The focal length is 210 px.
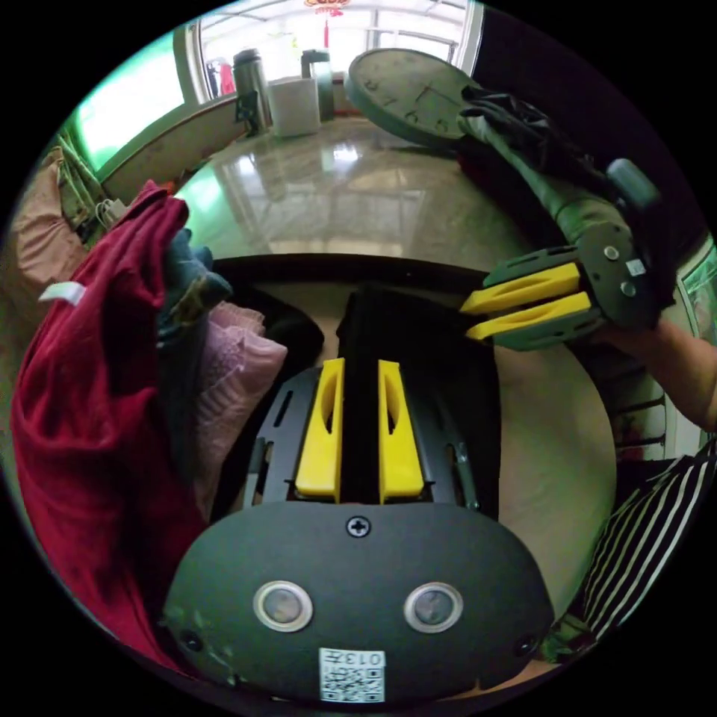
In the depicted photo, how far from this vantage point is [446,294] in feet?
0.838

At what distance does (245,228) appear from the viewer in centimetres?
21.1

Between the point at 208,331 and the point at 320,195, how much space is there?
22.9cm

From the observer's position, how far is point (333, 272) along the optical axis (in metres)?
0.240

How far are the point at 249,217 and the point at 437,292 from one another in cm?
27.1

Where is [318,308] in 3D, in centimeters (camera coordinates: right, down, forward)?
(-5.5, -7.0, 25.2)

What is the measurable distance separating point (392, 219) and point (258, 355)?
22.2 cm

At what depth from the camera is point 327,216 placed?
0.219 m

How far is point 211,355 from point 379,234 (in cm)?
22.2

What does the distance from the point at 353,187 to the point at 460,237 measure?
0.166m

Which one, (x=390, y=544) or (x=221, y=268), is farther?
(x=221, y=268)

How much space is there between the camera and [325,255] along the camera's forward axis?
0.207 metres

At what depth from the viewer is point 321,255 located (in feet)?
0.676

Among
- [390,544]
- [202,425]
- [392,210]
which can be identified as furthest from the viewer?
[392,210]

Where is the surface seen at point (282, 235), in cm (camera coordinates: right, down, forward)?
(-9.4, -15.1, 20.8)

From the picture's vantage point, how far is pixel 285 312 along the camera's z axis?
0.223 meters

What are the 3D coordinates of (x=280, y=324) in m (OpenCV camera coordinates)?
(-0.085, -0.042, 0.204)

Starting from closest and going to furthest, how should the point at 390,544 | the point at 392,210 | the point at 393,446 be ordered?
the point at 390,544 → the point at 393,446 → the point at 392,210

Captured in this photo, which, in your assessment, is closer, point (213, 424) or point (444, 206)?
point (213, 424)

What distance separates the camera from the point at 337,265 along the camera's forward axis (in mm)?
223

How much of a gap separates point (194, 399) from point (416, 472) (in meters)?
0.207

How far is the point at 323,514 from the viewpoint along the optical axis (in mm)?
48

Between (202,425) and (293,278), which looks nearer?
(202,425)
